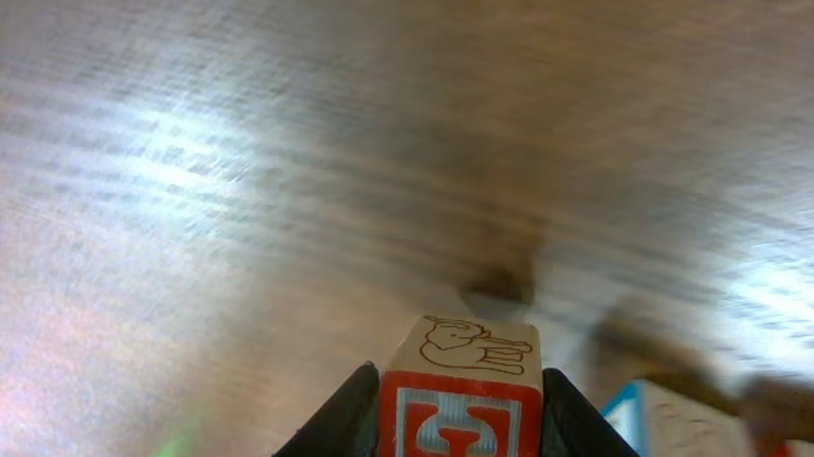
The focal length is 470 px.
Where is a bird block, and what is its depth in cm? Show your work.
Pixel: (463, 375)
Opposite edges: (381, 398), (540, 398)
Size in pixels = 540 − 381 = 159 px
Physical size ≈ 2.7 cm
Distance = focal length × physical size ÷ size in pixels = 470 × 2.7 ÷ 159 = 8.0 cm
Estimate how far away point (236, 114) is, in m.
0.102
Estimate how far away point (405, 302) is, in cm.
12.3
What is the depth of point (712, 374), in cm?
11.4
